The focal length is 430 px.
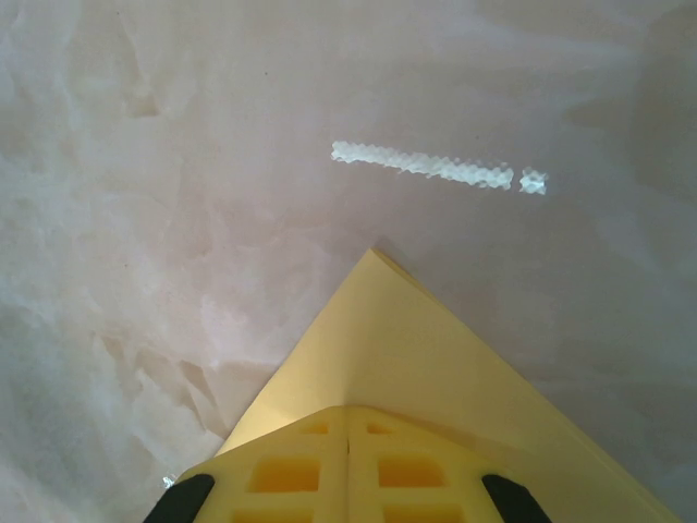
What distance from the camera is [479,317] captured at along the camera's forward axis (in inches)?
2.87

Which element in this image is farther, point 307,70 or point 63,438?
point 63,438

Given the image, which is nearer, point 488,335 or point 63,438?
point 488,335

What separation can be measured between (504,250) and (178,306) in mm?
84

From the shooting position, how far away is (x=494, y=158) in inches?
2.58

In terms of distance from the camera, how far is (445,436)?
8.1 cm

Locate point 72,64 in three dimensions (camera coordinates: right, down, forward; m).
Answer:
(-0.071, -0.052, 0.109)

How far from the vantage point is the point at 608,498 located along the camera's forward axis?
2.72 inches

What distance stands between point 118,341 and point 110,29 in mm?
86

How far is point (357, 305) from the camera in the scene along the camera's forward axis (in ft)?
0.274

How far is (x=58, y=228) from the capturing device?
5.19 inches

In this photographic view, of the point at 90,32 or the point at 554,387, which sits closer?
the point at 554,387

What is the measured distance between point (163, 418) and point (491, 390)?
101mm

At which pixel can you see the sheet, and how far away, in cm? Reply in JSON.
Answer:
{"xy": [436, 349], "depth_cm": 7.8}

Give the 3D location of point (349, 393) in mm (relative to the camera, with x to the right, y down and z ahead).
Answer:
(0, 27, 90)

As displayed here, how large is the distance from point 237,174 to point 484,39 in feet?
0.177

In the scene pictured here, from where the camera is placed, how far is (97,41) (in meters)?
0.102

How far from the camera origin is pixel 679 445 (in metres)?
0.063
